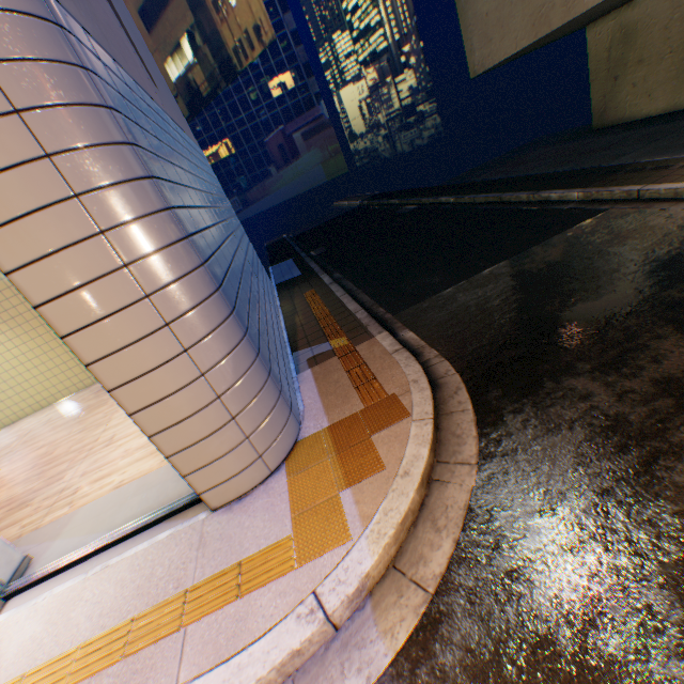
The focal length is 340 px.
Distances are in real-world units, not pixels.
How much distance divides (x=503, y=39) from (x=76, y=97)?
11.8m

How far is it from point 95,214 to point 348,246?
11.8 m

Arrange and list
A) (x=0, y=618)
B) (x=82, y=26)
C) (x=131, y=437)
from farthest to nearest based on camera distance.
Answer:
(x=131, y=437) > (x=0, y=618) > (x=82, y=26)

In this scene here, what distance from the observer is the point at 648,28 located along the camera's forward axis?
10188 millimetres

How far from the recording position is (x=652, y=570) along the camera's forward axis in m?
2.07

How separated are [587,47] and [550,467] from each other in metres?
16.1

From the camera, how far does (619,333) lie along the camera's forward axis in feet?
12.6

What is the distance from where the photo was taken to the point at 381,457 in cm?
338

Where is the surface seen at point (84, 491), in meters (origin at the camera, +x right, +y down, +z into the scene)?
(-3.87, 2.24, 5.15)

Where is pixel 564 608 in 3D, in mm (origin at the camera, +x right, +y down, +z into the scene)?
(1354, 1620, 2078)

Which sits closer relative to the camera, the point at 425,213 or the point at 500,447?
the point at 500,447

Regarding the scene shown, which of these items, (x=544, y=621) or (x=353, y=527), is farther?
(x=353, y=527)

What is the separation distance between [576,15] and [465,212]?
4.79 meters

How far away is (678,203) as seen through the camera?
5.85 meters

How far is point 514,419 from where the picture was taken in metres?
3.41

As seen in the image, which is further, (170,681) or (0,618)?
(0,618)

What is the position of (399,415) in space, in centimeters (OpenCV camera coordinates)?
(63, 81, 380)

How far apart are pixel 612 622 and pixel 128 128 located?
16.3 feet

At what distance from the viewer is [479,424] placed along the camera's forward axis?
3525mm

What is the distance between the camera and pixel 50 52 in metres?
2.42

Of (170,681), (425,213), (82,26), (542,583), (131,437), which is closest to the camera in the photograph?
(542,583)

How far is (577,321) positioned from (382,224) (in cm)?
1169

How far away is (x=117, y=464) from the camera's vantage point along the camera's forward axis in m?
5.46
